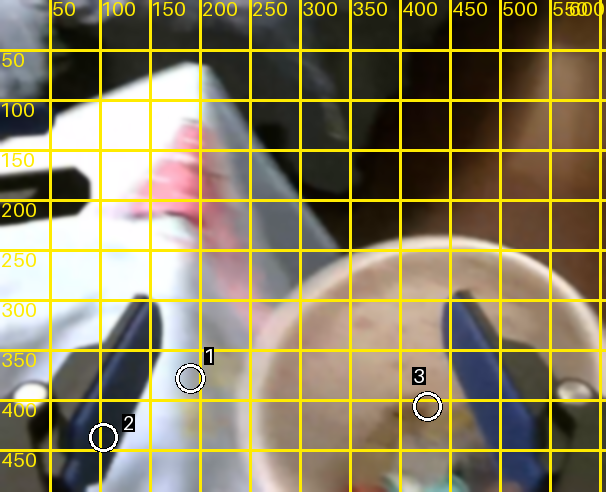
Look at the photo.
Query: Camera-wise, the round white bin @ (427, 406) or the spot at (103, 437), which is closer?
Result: the spot at (103, 437)
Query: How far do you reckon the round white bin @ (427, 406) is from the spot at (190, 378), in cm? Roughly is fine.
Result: approximately 32 cm
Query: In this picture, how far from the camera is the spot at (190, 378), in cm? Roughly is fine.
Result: approximately 21 cm
